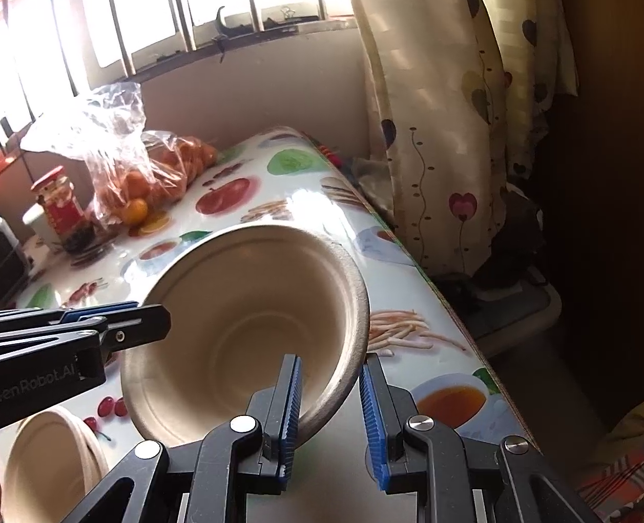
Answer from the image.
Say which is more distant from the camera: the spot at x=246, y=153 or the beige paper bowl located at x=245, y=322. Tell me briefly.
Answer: The spot at x=246, y=153, by depth.
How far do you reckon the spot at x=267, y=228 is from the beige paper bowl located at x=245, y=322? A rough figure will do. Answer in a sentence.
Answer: My estimate is 6 centimetres.
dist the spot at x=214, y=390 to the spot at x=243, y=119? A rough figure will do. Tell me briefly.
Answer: Approximately 57 centimetres.
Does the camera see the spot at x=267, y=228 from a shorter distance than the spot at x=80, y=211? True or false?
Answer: True.
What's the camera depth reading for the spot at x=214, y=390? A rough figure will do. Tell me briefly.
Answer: 16 centimetres.
